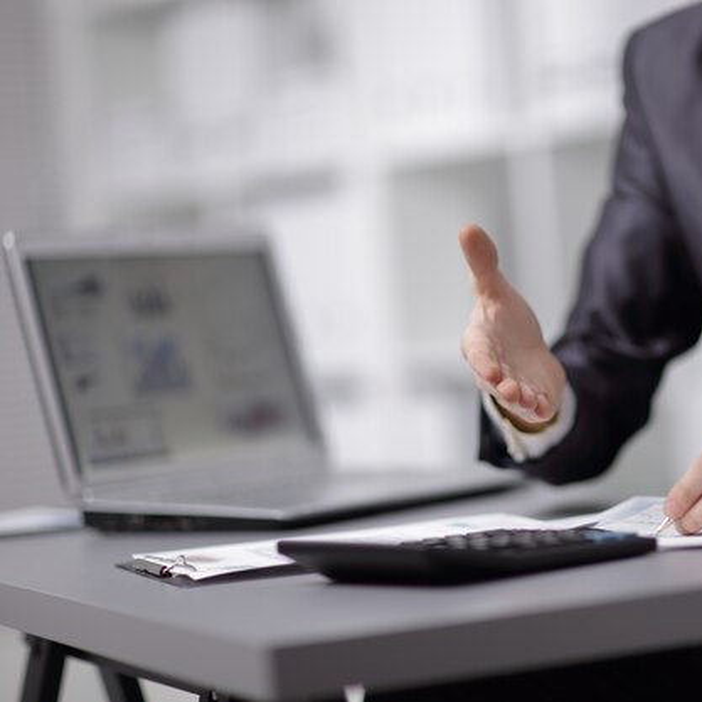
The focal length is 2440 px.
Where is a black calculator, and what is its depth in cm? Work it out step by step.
Location: (463, 554)
Endpoints: (278, 551), (652, 544)
Size in the image = sqrt((652 - 278)^2 + (551 - 544)^2) = 374 px
Physical size ≈ 21.6 cm
Depth = focal length * physical size / size in the image = 2440 * 21.6 / 374 = 140.9 cm
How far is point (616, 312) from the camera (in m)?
2.19
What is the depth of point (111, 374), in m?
2.17
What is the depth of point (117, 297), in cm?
221.9
